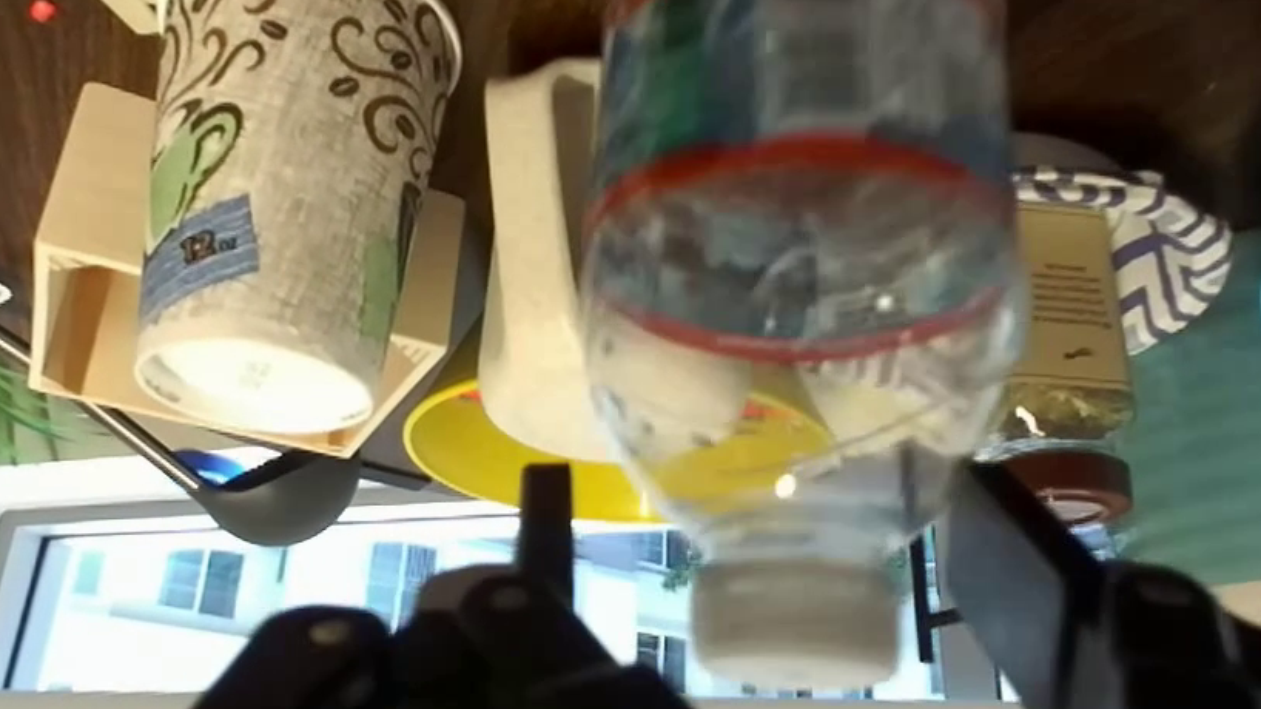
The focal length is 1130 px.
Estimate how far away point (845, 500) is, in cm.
15.5
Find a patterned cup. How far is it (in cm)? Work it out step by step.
Pixel: (306, 28)
Endpoints: (151, 171), (423, 189)
Span in the image = sqrt((423 - 151)**2 + (189 - 171)**2) = 273 px
Real span ~ 7.0 cm
Distance = focal length * real span / span in the image = 1130 * 7.0 / 273 = 29.0 cm
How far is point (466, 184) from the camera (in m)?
0.401
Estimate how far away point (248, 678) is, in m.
0.108
